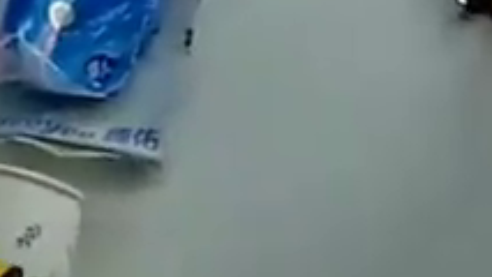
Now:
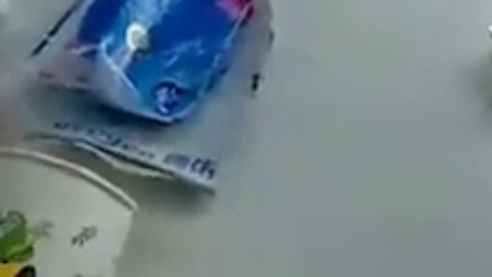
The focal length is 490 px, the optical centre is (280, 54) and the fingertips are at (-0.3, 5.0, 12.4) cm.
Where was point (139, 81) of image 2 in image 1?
[67, 61]
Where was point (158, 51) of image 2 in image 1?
[84, 25]
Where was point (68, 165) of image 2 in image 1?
[2, 167]
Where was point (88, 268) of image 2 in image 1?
[40, 269]
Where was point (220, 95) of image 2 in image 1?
[153, 59]
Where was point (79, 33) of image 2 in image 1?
[4, 22]
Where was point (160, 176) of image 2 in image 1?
[103, 155]
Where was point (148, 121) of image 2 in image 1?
[83, 99]
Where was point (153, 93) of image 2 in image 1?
[84, 69]
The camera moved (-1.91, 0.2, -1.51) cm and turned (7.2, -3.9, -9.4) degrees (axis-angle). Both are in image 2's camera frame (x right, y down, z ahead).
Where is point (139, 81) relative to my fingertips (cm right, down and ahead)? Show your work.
Match in image 1: (67, 61)
Lens distortion: too large to triangulate
Depth by eye ≈ 26.4 cm
Right of the camera ≈ -7.8 cm
Down from the camera ≈ 1.5 cm
From the fingertips = (right, down, depth) - fingertips = (-7.8, 1.5, 26.4) - (-0.3, 5.0, 12.4) = (-7.5, -3.5, 14.0) cm
Between the fingers? no
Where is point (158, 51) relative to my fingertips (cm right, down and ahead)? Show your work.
Match in image 1: (84, 25)
Lens distortion: too large to triangulate
Depth by eye ≈ 28.3 cm
Right of the camera ≈ -7.2 cm
Down from the camera ≈ -0.1 cm
From the fingertips = (right, down, depth) - fingertips = (-7.2, -0.1, 28.3) - (-0.3, 5.0, 12.4) = (-6.9, -5.1, 15.9) cm
Between the fingers? no
